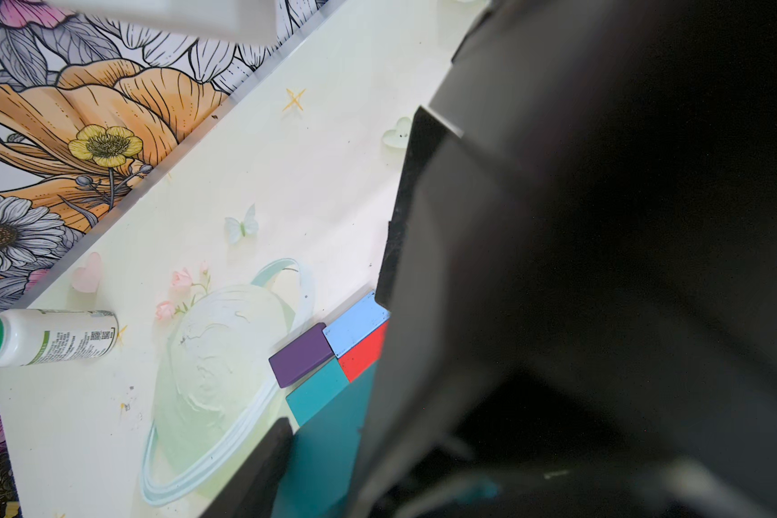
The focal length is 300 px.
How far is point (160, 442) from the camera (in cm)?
32.4
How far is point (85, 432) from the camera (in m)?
0.35
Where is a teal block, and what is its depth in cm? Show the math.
Position in the image: (326, 383)
Endpoints: (292, 412), (342, 371)
Size in pixels = sqrt((342 - 292)^2 + (412 - 371)^2) = 65 px
True size ≈ 5.9 cm
Distance = focal length * true size / size in pixels = 300 * 5.9 / 65 = 27.2 cm
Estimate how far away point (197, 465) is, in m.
0.31
